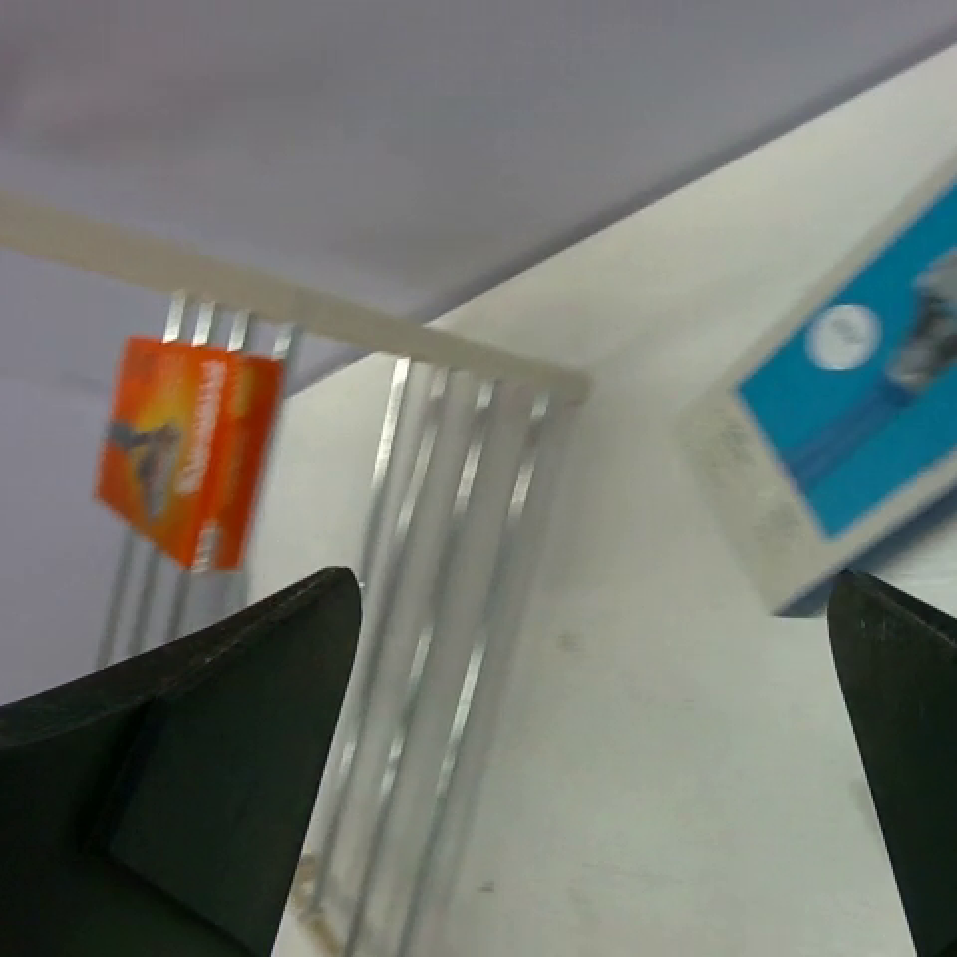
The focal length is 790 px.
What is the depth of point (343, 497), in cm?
69.1
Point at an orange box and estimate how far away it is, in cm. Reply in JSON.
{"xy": [192, 409], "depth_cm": 36.5}
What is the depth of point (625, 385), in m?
0.472
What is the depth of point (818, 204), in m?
0.395
